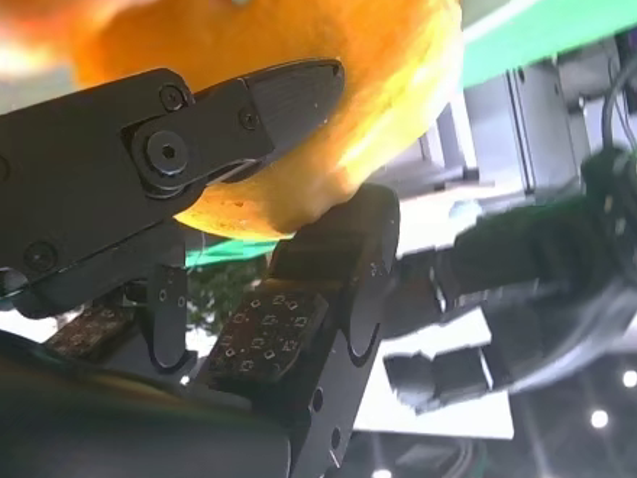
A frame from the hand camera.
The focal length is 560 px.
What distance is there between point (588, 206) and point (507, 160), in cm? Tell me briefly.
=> About 217 cm.
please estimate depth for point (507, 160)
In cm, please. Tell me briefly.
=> Depth: 227 cm.
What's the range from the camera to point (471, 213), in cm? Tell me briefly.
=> Close to 233 cm.
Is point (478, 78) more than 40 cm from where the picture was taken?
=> yep
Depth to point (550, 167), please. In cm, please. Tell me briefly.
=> 256 cm from the camera.
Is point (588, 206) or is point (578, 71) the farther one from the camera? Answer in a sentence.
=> It's point (578, 71).
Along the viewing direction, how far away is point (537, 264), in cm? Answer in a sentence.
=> Point (537, 264) sits about 22 cm away.
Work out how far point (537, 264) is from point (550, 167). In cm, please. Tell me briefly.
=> Just about 254 cm.
